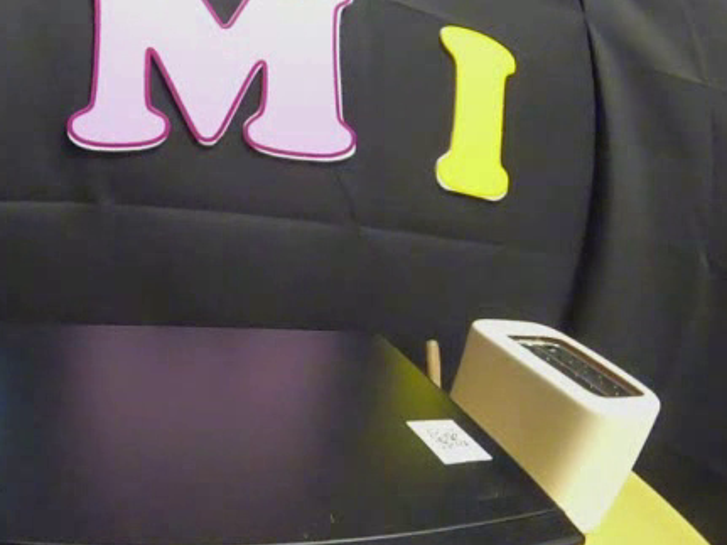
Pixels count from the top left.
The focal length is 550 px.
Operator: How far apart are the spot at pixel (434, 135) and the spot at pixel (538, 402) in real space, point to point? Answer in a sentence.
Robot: Measured in 3D, the distance from the spot at pixel (434, 135) to the spot at pixel (538, 402) is 0.483 metres.
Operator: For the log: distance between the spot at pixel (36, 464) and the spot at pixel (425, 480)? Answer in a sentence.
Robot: In the real scene, the spot at pixel (36, 464) and the spot at pixel (425, 480) are separated by 0.149 metres, point to point.
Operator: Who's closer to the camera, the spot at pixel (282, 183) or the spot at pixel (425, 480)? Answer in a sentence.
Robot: Checking the spot at pixel (282, 183) against the spot at pixel (425, 480), the one with less depth is the spot at pixel (425, 480).
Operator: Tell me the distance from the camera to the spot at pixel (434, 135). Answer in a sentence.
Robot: The depth of the spot at pixel (434, 135) is 0.807 metres.
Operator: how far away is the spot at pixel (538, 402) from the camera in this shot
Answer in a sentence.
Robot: Measured from the camera, the spot at pixel (538, 402) is 0.473 metres away.
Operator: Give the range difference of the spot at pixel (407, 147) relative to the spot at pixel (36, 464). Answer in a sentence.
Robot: Measured from the camera, the spot at pixel (407, 147) sits behind the spot at pixel (36, 464) by 0.628 metres.
